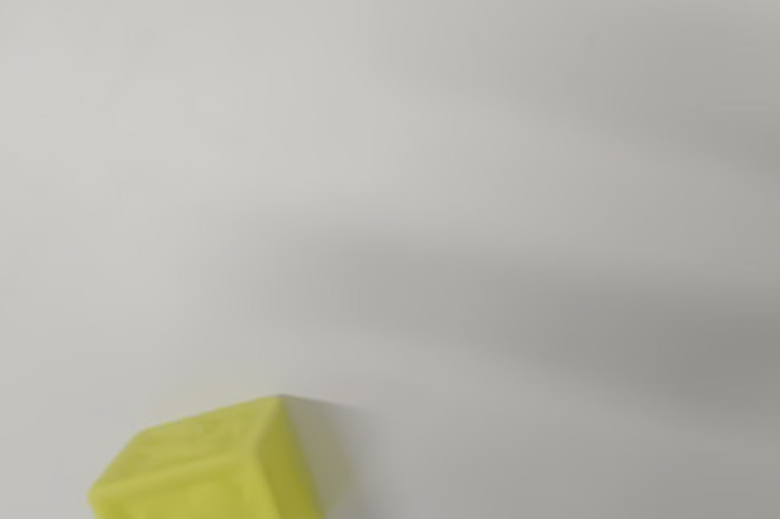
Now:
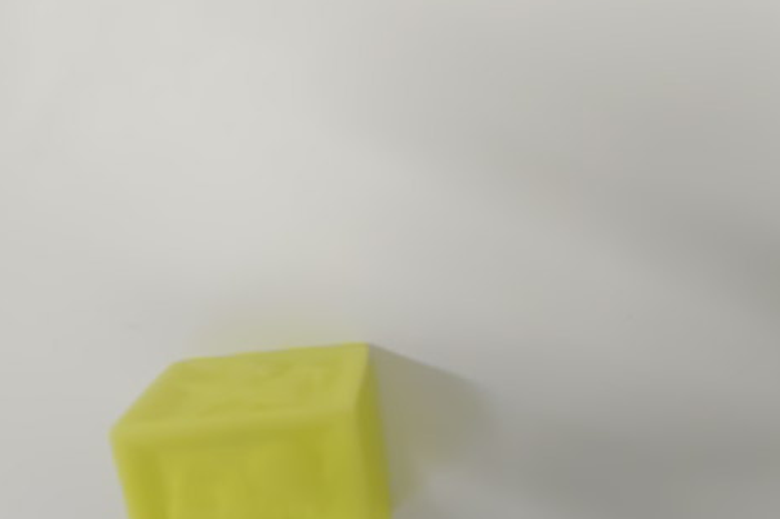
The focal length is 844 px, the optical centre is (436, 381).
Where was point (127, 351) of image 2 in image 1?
[102, 428]
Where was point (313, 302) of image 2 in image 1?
[233, 371]
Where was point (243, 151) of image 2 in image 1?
[160, 269]
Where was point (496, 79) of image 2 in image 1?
[336, 187]
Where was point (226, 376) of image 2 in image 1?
[173, 438]
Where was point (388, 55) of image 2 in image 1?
[253, 184]
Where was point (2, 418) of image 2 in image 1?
[19, 492]
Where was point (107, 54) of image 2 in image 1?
[49, 217]
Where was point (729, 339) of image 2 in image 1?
[552, 348]
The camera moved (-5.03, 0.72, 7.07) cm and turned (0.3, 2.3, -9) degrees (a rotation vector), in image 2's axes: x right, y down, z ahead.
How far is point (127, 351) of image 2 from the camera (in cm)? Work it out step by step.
Match in image 1: (102, 428)
Lens distortion: small
With the camera's turn undone = (102, 428) rotated by (-0.3, -2.3, 9) degrees = (59, 377)
Parallax in x = 59 − 127 = -68 px
Pixels from centre = 59 − 436 = -377 px
Depth = (focal length × move right − pixels from centre × move ahead) / parallax = (844 × (-5.03) − (-377) × 7.07) / (-68) = (-4245.32 − (-2665.39)) / (-68) = -1579.93 / (-68) = 23.2 cm
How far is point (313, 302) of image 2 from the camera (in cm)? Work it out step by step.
Match in image 1: (233, 371)
Lens distortion: small
With the camera's turn undone = (233, 371) rotated by (-0.3, -2.3, 9) degrees = (201, 341)
Parallax in x = 201 − 313 = -112 px
Pixels from centre = 201 − 436 = -235 px
Depth = (focal length × move right − pixels from centre × move ahead) / parallax = (844 × (-5.03) − (-235) × 7.07) / (-112) = (-4245.32 − (-1661.45)) / (-112) = -2583.87 / (-112) = 23.1 cm
